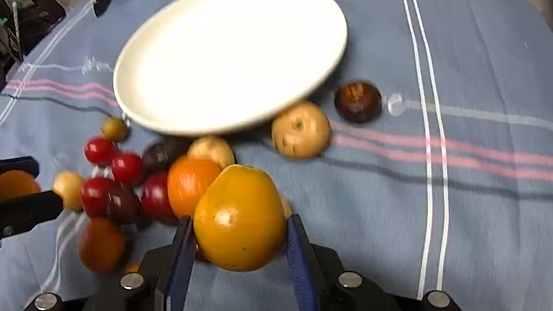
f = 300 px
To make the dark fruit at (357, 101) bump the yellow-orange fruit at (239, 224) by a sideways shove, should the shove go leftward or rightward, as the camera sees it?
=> leftward
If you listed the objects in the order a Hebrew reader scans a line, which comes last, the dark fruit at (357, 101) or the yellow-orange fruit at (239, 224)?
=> the yellow-orange fruit
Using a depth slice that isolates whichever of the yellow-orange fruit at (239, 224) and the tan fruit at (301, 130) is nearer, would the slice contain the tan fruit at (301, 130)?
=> no
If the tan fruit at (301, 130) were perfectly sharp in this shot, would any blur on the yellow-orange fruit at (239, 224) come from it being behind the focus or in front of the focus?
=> in front of the focus
